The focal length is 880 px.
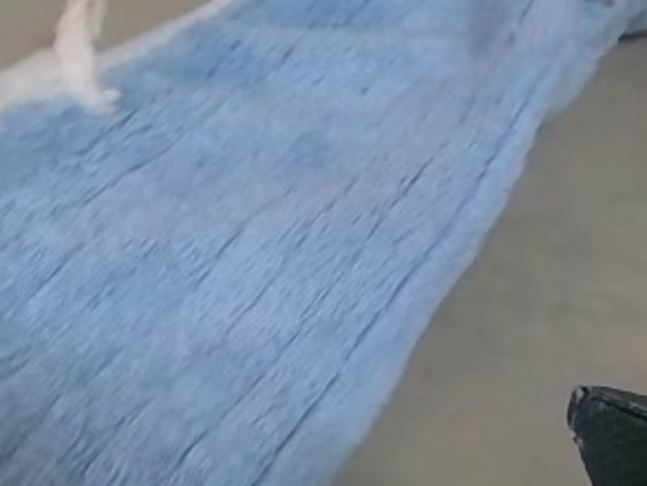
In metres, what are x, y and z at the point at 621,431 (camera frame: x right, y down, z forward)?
(0.032, 0.021, 0.099)

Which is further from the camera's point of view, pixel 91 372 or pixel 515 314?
pixel 515 314

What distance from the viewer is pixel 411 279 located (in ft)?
0.626

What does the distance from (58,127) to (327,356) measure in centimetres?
7.6

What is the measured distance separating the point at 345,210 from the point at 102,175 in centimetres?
5.4

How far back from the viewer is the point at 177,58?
218 mm

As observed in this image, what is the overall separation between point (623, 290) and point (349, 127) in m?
0.085

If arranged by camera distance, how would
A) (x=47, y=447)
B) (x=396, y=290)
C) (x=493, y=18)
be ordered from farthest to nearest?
(x=493, y=18) > (x=396, y=290) > (x=47, y=447)

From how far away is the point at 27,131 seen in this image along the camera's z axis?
181 mm

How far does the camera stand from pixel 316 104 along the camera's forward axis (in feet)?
0.730

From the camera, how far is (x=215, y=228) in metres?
0.180

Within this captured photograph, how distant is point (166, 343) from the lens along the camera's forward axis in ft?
0.512

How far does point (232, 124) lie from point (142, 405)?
0.083m

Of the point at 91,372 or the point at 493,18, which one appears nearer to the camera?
the point at 91,372

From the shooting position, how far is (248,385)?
0.513 feet

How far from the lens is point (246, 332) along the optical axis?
0.164 meters

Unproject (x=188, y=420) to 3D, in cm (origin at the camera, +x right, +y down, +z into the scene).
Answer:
(-2.3, 3.0, 14.6)

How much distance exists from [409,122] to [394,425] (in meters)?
0.085

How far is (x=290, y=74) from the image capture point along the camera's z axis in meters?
0.228

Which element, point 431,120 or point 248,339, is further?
point 431,120

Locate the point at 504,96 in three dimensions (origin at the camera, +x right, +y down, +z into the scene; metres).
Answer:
(0.047, -0.038, 0.246)

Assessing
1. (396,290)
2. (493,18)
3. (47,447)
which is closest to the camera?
(47,447)

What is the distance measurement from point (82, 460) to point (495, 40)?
0.181m
